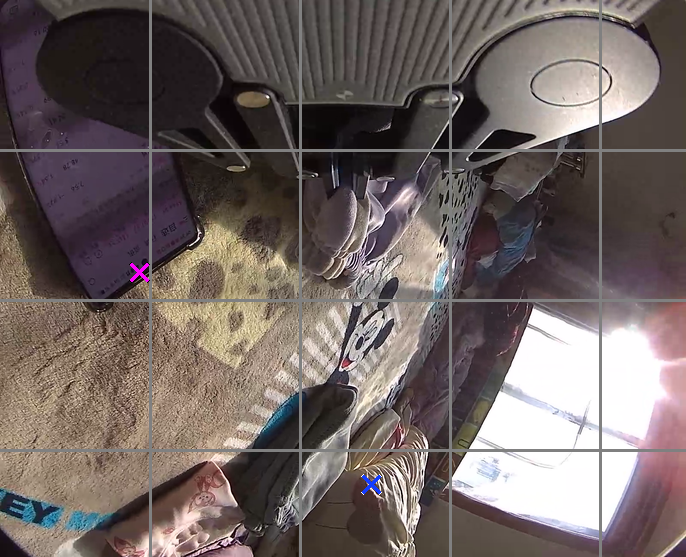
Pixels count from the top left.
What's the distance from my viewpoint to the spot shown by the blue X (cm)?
roughly 61.6 cm
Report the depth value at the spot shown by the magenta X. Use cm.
roughly 13.5 cm
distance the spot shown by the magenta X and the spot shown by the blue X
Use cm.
roughly 71.3 cm
